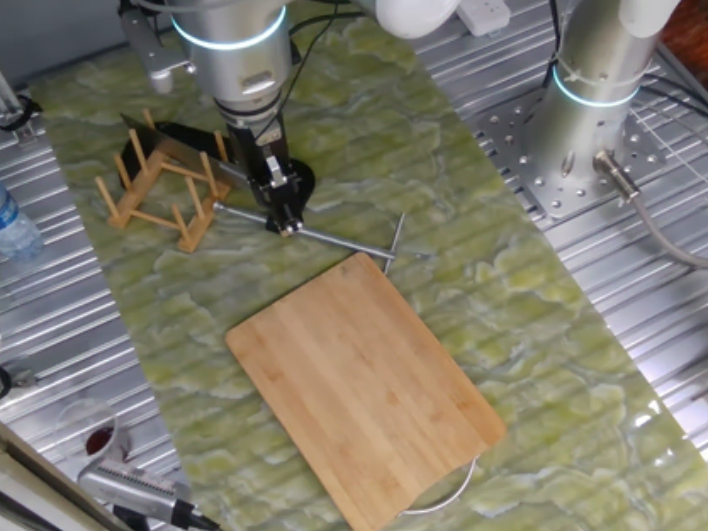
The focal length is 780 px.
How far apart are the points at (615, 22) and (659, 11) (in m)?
0.05
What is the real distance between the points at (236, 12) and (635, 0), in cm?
49.0
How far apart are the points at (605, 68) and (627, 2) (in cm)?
11.9
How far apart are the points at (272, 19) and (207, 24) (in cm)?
5.8
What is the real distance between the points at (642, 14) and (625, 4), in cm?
2.8
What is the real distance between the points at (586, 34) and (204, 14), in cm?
54.0
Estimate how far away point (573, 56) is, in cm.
103.7
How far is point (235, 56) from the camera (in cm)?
68.8
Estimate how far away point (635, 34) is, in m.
0.97
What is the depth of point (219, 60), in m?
0.69
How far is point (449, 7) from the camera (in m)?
0.66
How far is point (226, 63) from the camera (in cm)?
69.4
